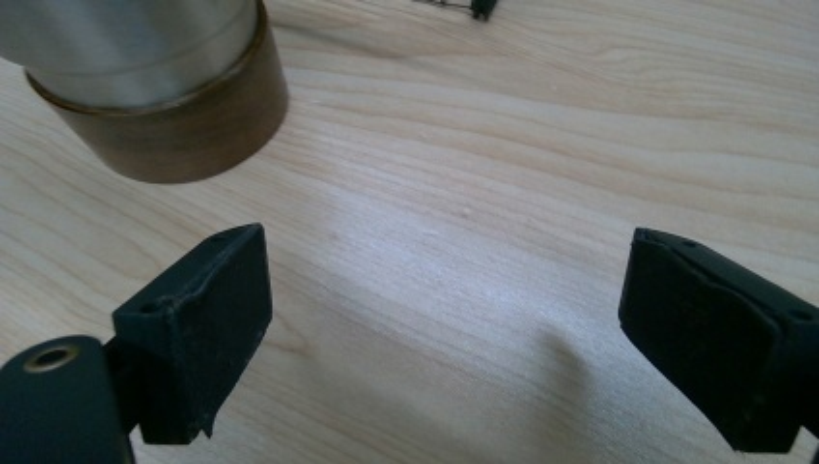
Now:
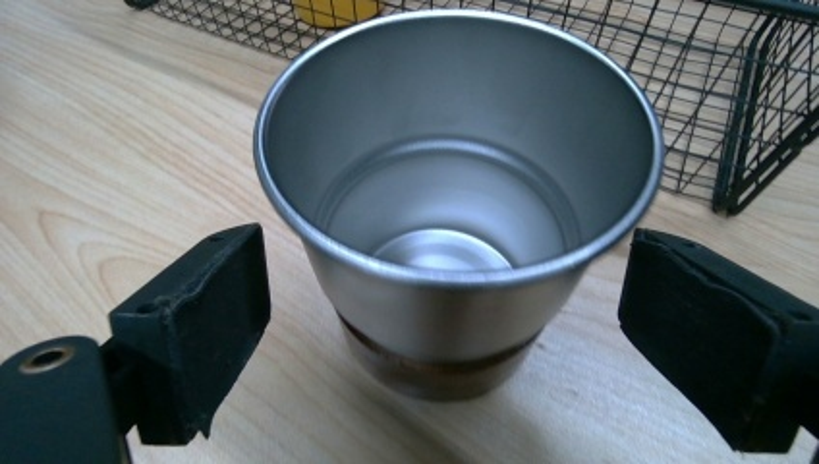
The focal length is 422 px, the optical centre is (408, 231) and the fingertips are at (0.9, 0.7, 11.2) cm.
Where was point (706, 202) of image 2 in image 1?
[467, 10]
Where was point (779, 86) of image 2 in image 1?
out of view
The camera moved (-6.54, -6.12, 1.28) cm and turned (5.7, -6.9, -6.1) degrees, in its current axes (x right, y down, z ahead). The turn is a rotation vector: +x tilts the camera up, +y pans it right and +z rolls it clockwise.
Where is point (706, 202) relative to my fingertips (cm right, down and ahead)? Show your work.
In image 1: (467, 10)
Lens distortion: small
With the camera's turn undone = (467, 10) rotated by (-5.7, 6.9, 6.1) degrees = (537, 66)
Shift in x = 537 − 706 = -169 px
Pixels from centre = 537 − 408 = 129 px
Depth = (focal length × move right − pixels from centre × move ahead) ÷ shift = (422 × (-6.54) − 129 × 1.28) ÷ (-169) = (-2759.88 − 165.12) ÷ (-169) = -2925 ÷ (-169) = 17.3 cm
Right of the camera = (x − centre x) × depth ÷ focal length = (706 − 408) × 17.3 ÷ 422 = 12.2 cm
Down from the camera = (y − centre y) × depth ÷ focal length = (202 − 231) × 17.3 ÷ 422 = -1.2 cm
From the fingertips = (right, down, depth) − fingertips = (12.2, -1.2, 17.3) − (0.9, 0.7, 11.2) = (11.3, -1.9, 6.1) cm
Between the fingers? no
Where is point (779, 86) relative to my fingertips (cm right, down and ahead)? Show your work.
In image 1: out of view, so can't triangulate
Depth ≈ 21.7 cm
Right of the camera ≈ 19.3 cm
Down from the camera ≈ -7.6 cm
From the fingertips = (right, down, depth) − fingertips = (19.3, -7.6, 21.7) − (0.9, 0.7, 11.2) = (18.4, -8.3, 10.5) cm
Between the fingers? no
